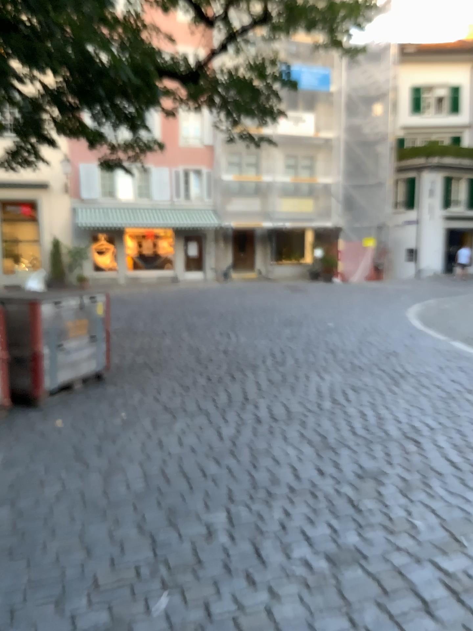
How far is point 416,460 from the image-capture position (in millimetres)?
3557

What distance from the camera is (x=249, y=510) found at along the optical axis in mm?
2895

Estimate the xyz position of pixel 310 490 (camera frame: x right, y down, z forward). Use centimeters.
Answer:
(44, 108, 313)

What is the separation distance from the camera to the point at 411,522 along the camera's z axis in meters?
2.73

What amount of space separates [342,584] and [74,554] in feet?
4.04

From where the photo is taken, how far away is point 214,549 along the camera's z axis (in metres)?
2.50

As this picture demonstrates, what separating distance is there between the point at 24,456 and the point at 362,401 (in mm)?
2964

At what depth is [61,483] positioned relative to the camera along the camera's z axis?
3260 millimetres

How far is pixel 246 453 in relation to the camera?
3.75 m

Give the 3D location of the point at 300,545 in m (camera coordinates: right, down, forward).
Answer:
(0.31, 1.13, 2.53)

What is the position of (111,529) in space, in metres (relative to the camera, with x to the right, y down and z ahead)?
(-0.64, 1.13, 2.70)

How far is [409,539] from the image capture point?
2.57m

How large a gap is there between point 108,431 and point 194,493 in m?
1.33

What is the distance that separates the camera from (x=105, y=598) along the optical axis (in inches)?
84.6

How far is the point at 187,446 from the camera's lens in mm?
3898
